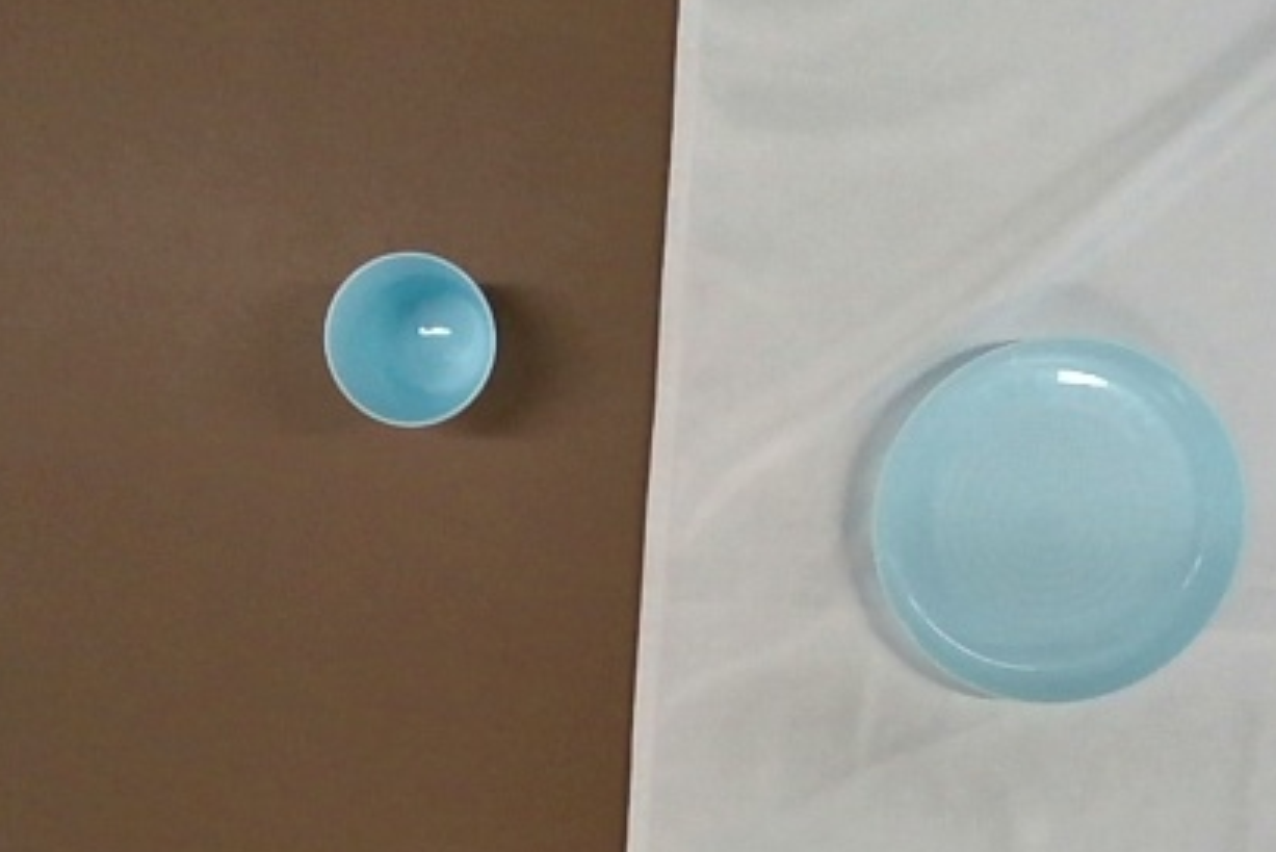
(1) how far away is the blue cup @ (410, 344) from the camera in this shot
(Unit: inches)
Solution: Looking through the camera, the blue cup @ (410, 344) is about 23.6 in away.
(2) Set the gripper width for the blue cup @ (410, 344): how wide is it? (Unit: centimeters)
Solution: From the image, the width of the blue cup @ (410, 344) is estimated at 8.6 cm.
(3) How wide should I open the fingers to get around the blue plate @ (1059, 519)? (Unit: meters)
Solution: The physical width of the blue plate @ (1059, 519) comes out to 0.198 m.
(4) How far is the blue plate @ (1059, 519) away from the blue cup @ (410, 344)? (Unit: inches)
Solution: In the real scene, the blue plate @ (1059, 519) and the blue cup @ (410, 344) are separated by 13.3 in, point to point.
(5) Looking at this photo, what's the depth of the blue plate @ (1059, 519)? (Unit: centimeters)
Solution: The distance from the camera to the blue plate @ (1059, 519) is 61.1 cm.
